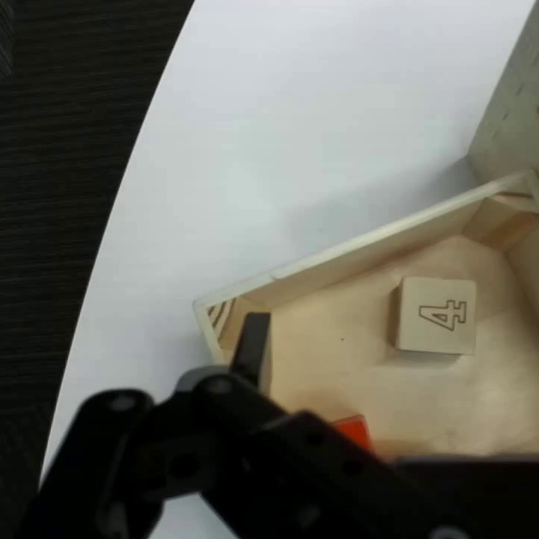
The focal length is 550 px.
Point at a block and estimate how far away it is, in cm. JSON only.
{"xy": [436, 300], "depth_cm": 23.4}
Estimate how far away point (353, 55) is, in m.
0.284
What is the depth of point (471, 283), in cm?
23.7
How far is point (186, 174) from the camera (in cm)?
28.0
